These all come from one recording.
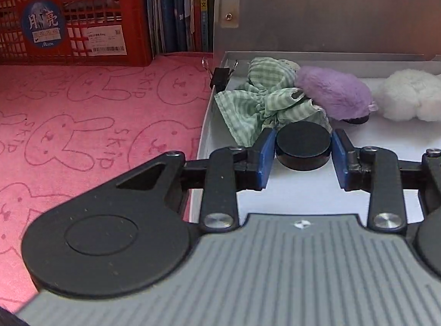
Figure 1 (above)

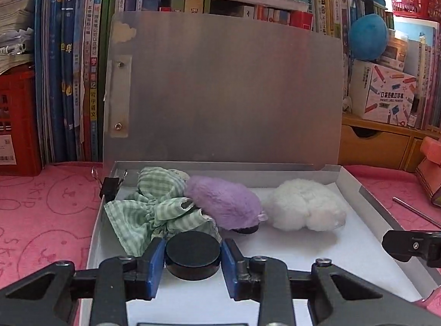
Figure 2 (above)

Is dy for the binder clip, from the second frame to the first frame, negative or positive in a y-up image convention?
Positive
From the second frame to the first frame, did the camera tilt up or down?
Down
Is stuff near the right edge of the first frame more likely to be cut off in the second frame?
No
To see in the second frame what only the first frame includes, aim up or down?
Down
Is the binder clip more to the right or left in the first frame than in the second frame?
Right
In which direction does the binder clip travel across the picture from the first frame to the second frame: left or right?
Left
